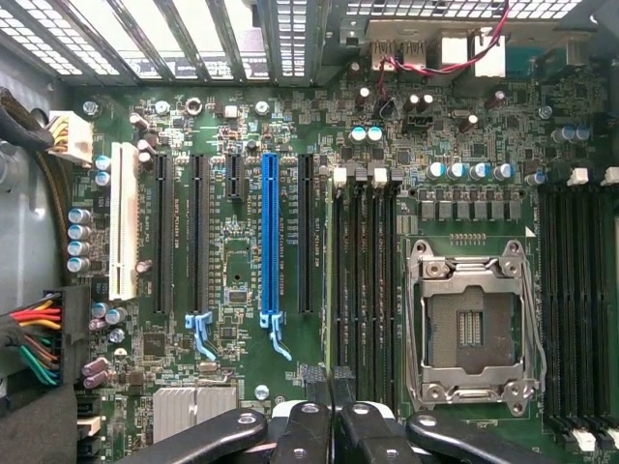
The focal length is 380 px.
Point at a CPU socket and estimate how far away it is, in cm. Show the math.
Position in the image: (471, 326)
Endpoints: (474, 402), (476, 256)
Size in the image = sqrt((476 - 474)^2 + (402 - 256)^2) = 146 px
Actual size ≈ 8.4 cm
Distance from the camera = focal length * actual size / size in the image = 380 * 8.4 / 146 = 21.9 cm
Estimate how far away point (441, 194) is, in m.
0.226
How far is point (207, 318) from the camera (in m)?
0.213
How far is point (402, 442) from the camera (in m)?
0.082
